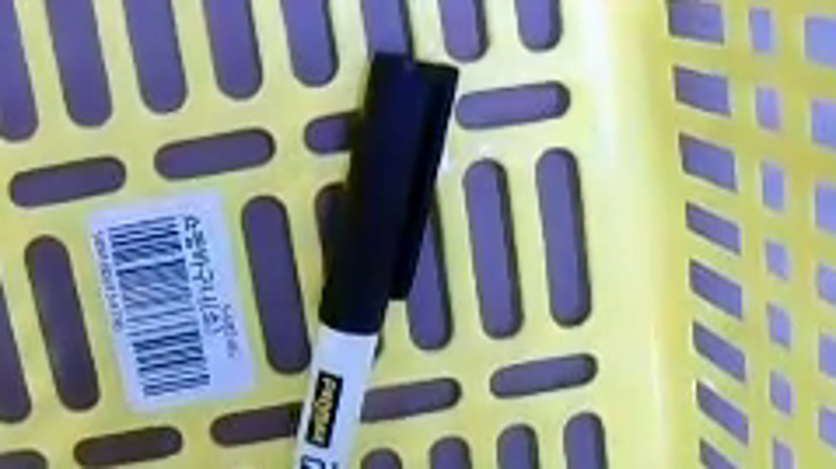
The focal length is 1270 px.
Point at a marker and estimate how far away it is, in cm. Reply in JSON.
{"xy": [407, 92], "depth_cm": 21.1}
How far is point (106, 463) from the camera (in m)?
0.247
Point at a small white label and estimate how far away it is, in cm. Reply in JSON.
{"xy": [166, 260], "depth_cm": 23.1}
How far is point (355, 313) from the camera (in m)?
0.226
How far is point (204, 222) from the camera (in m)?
0.228
